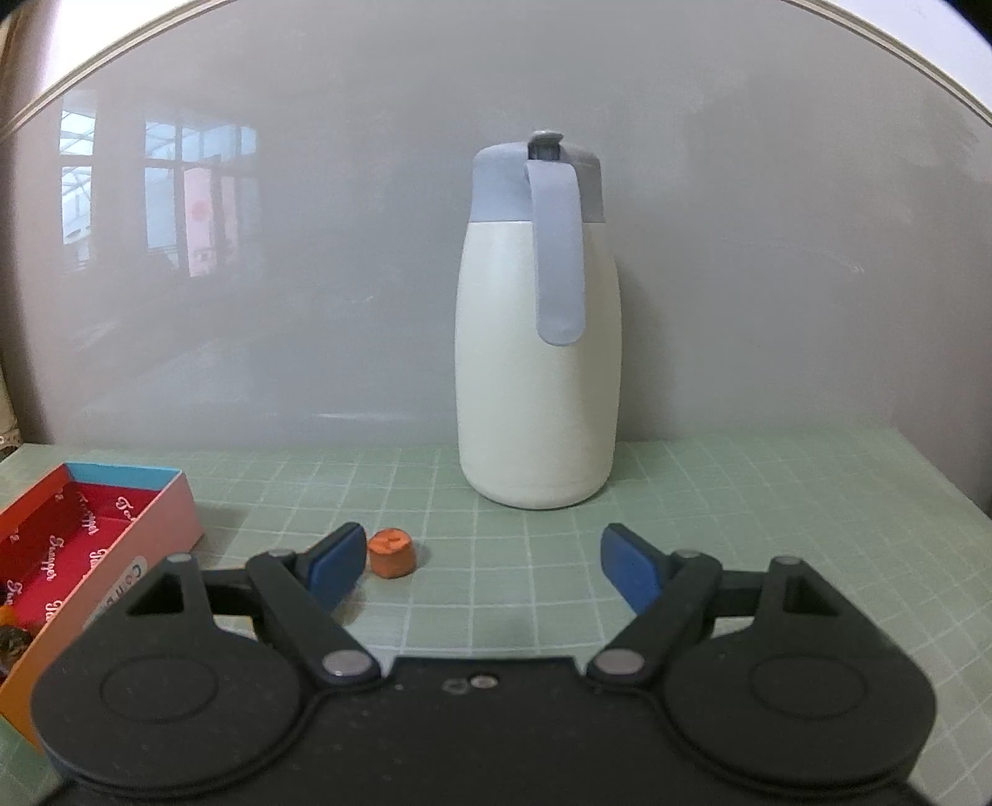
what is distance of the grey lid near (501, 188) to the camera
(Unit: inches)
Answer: ~10.7 inches
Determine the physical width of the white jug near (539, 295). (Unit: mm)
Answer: ~117 millimeters
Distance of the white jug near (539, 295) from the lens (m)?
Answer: ~0.239 meters
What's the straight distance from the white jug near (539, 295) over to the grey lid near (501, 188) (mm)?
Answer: ~91 millimeters
